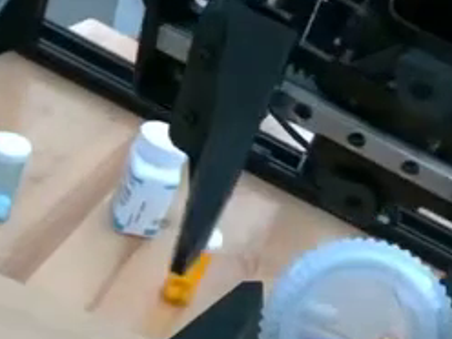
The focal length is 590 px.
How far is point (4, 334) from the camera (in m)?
0.291
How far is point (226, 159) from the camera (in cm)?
15.5
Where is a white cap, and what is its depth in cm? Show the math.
Position in the image: (155, 154)
Edges: (144, 125), (167, 166)
Size in pixels = √((167 − 144)² + (166 − 125)²) = 47 px
Physical size ≈ 3.7 cm
Distance = focal length × physical size / size in pixels = 590 × 3.7 / 47 = 46.4 cm
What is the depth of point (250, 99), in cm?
16.7
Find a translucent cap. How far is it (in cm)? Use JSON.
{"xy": [358, 327], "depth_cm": 9.4}
